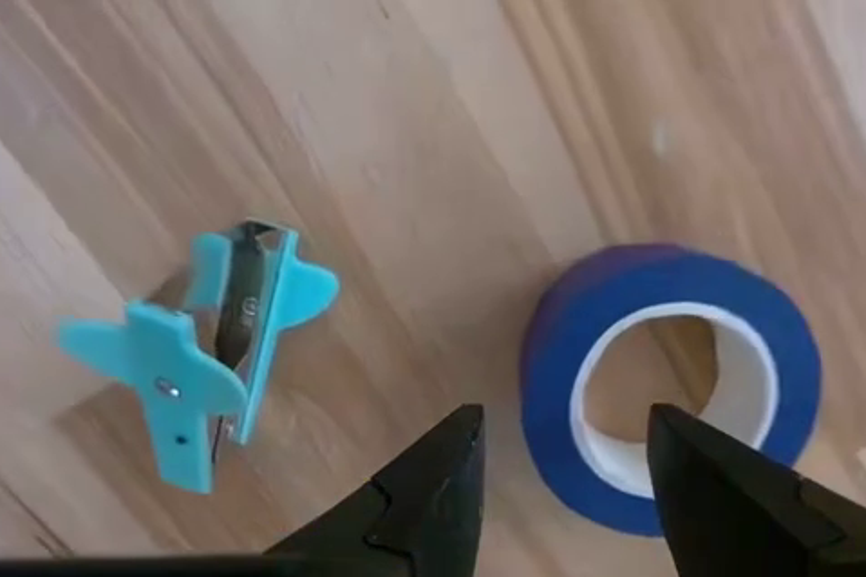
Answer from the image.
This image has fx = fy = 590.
**How should I move — left/right, up/down — so the gripper aims at the teal staple remover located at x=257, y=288?**
2.7 inches to the left / 0.7 inches up

**The blue tape roll within 2 inches of the fingers' ends? (Y/N)**
Y

**how far forward along the gripper's pointing direction is the teal staple remover relative to the finger tips**
1.1 inches

